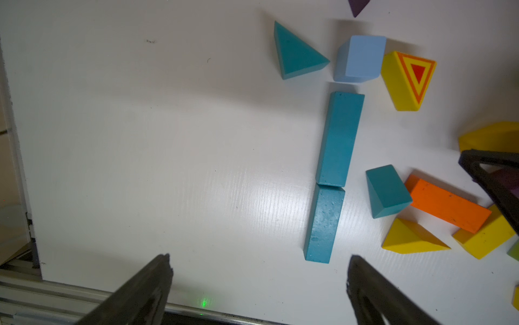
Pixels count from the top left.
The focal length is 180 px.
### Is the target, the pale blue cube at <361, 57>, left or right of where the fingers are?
Right.

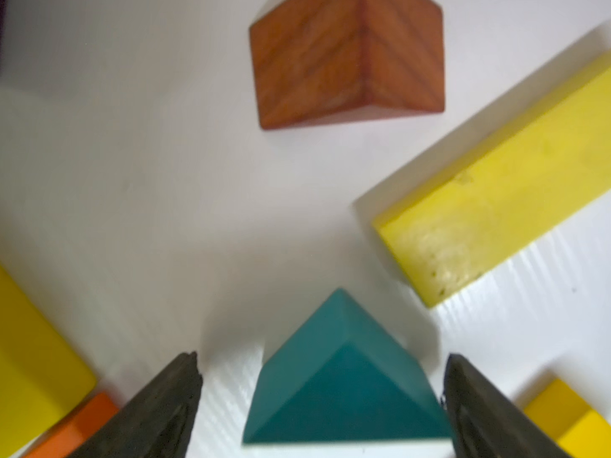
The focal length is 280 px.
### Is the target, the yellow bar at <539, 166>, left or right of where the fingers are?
Right.

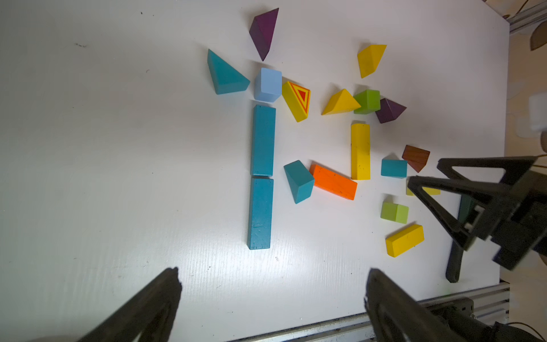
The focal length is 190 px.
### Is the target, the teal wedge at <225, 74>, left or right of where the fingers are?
Left.

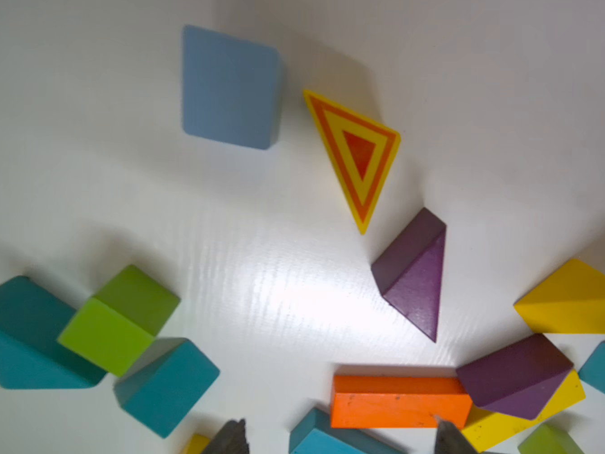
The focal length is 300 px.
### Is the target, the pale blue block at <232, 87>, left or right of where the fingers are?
Left.

